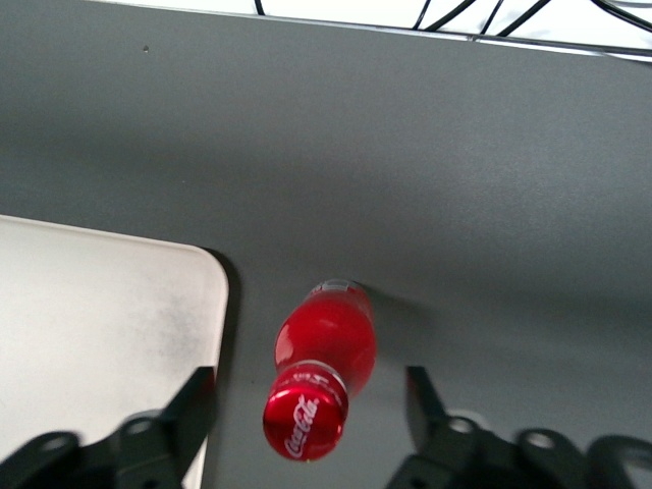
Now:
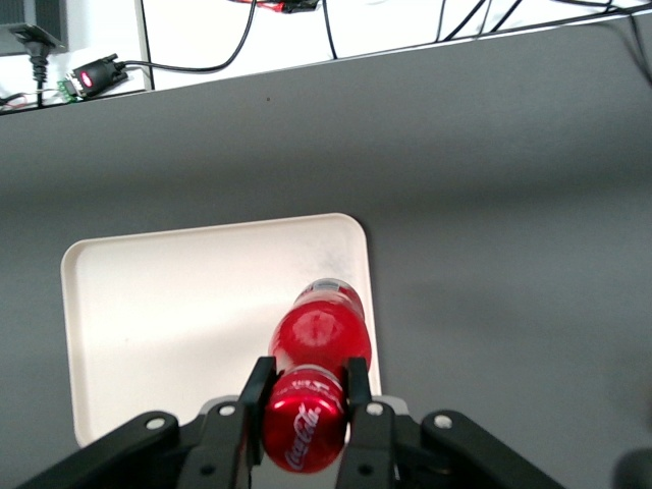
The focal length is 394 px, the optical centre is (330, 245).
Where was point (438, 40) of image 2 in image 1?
[418, 27]
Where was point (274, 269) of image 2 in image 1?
[92, 301]
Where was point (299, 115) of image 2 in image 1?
[183, 85]
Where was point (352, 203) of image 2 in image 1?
[226, 235]
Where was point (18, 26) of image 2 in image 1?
out of view
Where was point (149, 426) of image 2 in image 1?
on the gripper
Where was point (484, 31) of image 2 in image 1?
[489, 31]
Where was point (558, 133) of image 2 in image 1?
[552, 215]
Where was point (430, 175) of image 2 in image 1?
[350, 226]
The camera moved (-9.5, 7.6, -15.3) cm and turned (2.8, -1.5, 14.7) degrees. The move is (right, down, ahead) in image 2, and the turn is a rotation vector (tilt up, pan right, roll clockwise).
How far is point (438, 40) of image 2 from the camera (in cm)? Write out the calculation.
Same point in image 1: (418, 27)
Lens distortion: small
Corrected for the turn = (418, 27) rotated by (-2.8, 1.5, -14.7) degrees = (372, 35)
Shift in x = 372 - 438 = -66 px
Pixels from centre = 372 - 330 = 42 px
Depth = (focal length × move right - pixels from centre × move ahead) / shift = (394 × (-9.5) - 42 × (-15.3)) / (-66) = (-3743 - (-642.6)) / (-66) = -3100.4 / (-66) = 47.0 cm
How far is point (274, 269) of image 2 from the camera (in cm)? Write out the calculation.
Same point in image 1: (92, 301)
Lens distortion: small
Corrected for the turn = (92, 301) rotated by (-2.8, 1.5, -14.7) degrees = (127, 377)
Shift in x = 127 - 274 = -147 px
Pixels from centre = 127 - 330 = -203 px
Depth = (focal length × move right - pixels from centre × move ahead) / shift = (394 × (-9.5) - (-203) × (-15.3)) / (-147) = (-3743 - 3105.9) / (-147) = -6848.9 / (-147) = 46.6 cm
